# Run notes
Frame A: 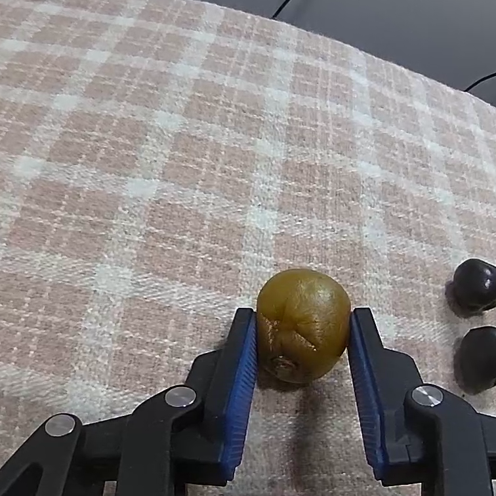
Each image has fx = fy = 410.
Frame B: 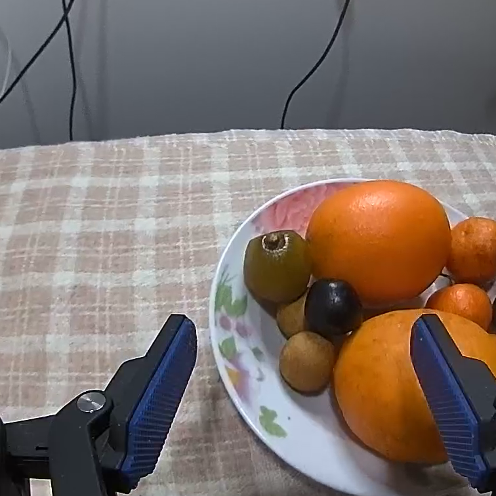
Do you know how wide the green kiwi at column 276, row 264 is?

30mm

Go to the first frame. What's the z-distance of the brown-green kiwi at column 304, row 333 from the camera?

108mm

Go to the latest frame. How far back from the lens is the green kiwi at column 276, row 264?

174mm

